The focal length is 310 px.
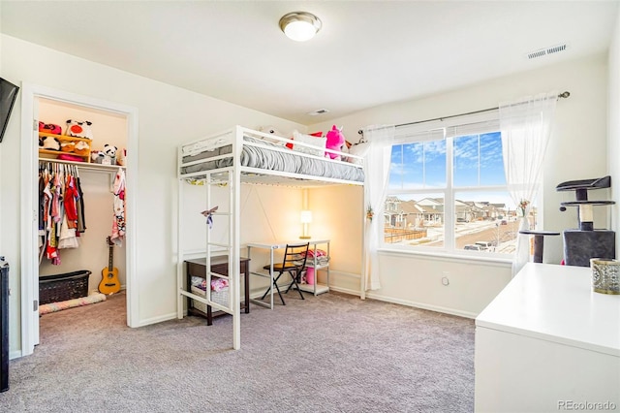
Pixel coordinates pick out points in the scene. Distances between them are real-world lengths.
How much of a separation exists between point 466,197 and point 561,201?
0.86 m

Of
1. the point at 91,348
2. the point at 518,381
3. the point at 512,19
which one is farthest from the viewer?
the point at 91,348

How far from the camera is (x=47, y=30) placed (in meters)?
2.31

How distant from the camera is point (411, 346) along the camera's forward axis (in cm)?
265

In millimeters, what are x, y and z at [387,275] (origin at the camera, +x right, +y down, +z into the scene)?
(985, 886, 4000)

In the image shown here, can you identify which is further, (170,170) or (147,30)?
(170,170)

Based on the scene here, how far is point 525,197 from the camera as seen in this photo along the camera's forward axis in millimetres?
3000

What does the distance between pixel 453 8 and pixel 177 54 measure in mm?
2141

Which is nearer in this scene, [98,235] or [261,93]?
[261,93]

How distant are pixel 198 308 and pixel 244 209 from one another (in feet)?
4.34

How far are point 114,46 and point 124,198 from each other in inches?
93.4

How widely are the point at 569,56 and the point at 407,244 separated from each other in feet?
7.88

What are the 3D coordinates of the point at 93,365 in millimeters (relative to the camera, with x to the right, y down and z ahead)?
(-1596, 1168, 2307)

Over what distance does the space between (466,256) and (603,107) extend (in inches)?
70.2

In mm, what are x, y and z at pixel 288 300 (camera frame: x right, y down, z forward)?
(-280, 1200, 4016)

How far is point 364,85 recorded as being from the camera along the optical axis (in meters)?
3.34

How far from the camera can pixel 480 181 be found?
344cm

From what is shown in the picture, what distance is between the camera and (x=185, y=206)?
3482 millimetres

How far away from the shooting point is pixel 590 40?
2.44 m

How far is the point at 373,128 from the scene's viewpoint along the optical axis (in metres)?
4.05

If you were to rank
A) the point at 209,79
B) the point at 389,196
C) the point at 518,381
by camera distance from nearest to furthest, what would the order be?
the point at 518,381, the point at 209,79, the point at 389,196

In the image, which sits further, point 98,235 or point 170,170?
point 98,235

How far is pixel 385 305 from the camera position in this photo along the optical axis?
380 cm
